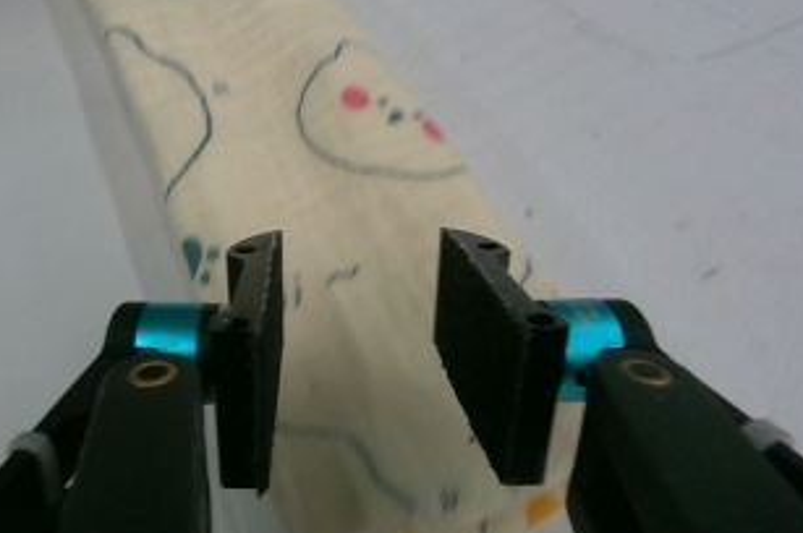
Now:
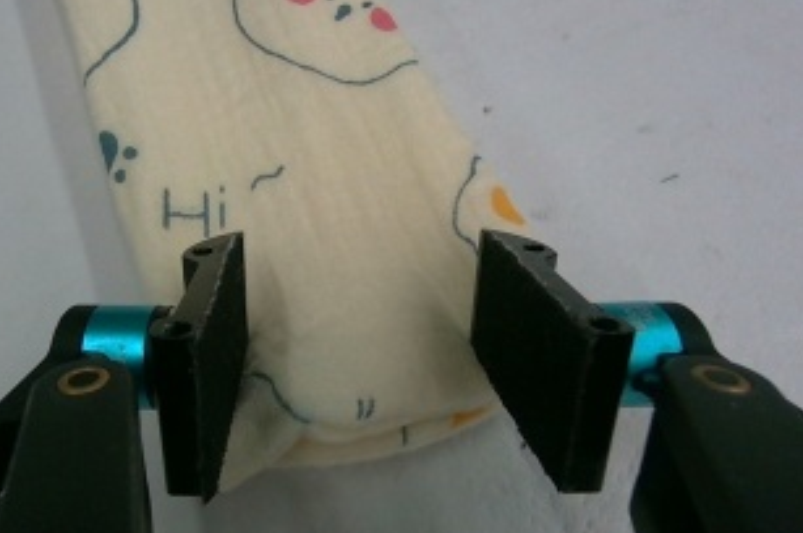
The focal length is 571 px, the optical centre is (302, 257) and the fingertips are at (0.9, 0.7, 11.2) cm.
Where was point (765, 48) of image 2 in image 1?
[789, 136]
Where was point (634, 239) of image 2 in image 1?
[682, 337]
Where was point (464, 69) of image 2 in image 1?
[505, 172]
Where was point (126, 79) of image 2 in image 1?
[204, 187]
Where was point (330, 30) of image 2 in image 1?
[385, 133]
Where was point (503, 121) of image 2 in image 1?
[546, 222]
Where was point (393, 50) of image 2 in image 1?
[438, 159]
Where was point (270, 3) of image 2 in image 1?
[330, 110]
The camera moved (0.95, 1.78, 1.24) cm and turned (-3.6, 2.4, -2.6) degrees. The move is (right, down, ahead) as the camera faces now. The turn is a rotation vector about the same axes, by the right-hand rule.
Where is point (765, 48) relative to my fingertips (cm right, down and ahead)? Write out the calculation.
Match in image 1: (789, 136)
Lens distortion: small
With the camera's turn undone = (789, 136) rotated by (3.6, -2.4, 2.6) degrees = (761, 124)
Shift in y = 124 − 48 = 76 px
Pixels from centre = 124 − 257 = -133 px
Depth = (focal length × move down − pixels from centre × move ahead) ÷ shift = (571 × 1.78 − (-133) × 1.24) ÷ 76 = (1016.38 − (-164.92)) ÷ 76 = 1181.3 ÷ 76 = 15.5 cm
Right of the camera ≈ 12.7 cm
Down from the camera ≈ -5.8 cm
Offset = (right, down, depth) − fingertips = (12.7, -5.8, 15.5) − (0.9, 0.7, 11.2) = (11.8, -6.5, 4.3) cm
Between the fingers? no
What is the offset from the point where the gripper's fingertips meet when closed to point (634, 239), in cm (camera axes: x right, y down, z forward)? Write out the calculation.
Match in image 1: (682, 337)
Lens distortion: small
With the camera's turn undone = (682, 337) rotated by (3.6, -2.4, 2.6) degrees = (643, 315)
Shift in y = 315 − 239 = 76 px
Pixels from centre = 315 − 257 = 58 px
Depth = (focal length × move down − pixels from centre × move ahead) ÷ shift = (571 × 1.78 − 58 × 1.24) ÷ 76 = (1016.38 − 71.92) ÷ 76 = 944.46 ÷ 76 = 12.4 cm
Right of the camera = (x − centre x) × depth ÷ focal length = (634 − 302) × 12.4 ÷ 571 = 7.2 cm
Down from the camera = (y − centre y) × depth ÷ focal length = (239 − 257) × 12.4 ÷ 571 = -0.4 cm
Offset = (right, down, depth) − fingertips = (7.2, -0.4, 12.4) − (0.9, 0.7, 11.2) = (6.3, -1.1, 1.2) cm
Between the fingers? no
